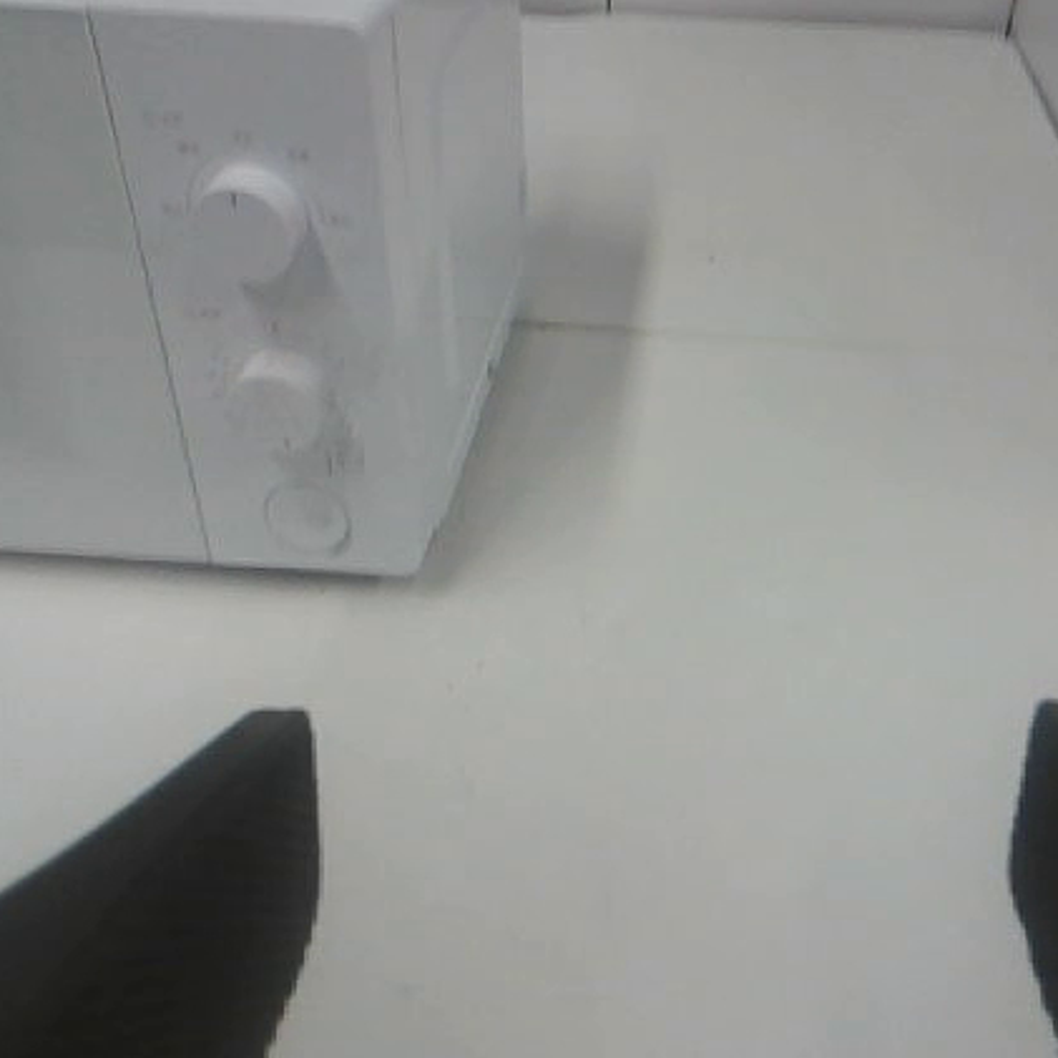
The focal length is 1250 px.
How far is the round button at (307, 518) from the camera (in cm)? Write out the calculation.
Physical span ≈ 3.5 cm
Opposite edges: (267, 518), (348, 518)
Apparent span = 348 - 267 = 81 px
Distance = focal length × physical span / apparent span = 1250 × 3.5 / 81 = 54.0 cm
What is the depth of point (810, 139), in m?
1.022
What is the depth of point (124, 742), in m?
0.497
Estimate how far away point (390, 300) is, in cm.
46.8
